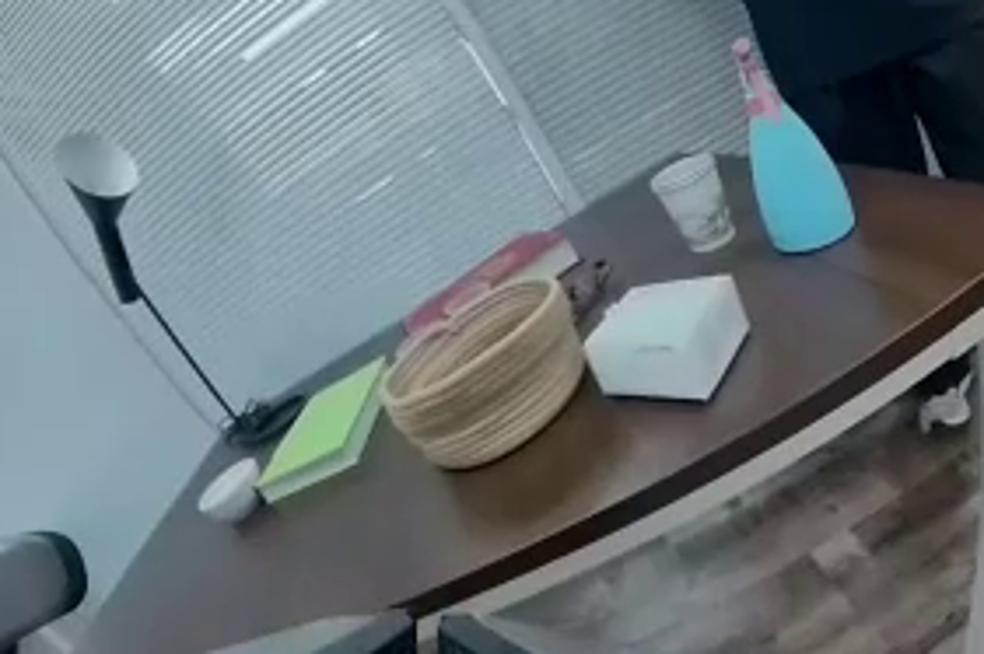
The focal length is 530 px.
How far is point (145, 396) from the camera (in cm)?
125.0
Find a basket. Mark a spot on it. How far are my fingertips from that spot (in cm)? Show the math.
Where the fingertips would meet: pixel (397, 599), depth ≈ 10.7 cm
Basket: pixel (481, 382), depth ≈ 40.8 cm
Forward = object depth - fingertip depth = 40.8 - 10.7 = 30.1 cm
Right of the fingertips ≈ 4.7 cm
Down from the fingertips ≈ -2.9 cm
Straight-line distance = sqrt(forward^2 + right^2 + down^2) = sqrt(30.1^2 + 4.7^2 + (-2.9)^2) = 30.6 cm
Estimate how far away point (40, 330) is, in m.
1.19
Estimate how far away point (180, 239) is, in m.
1.11
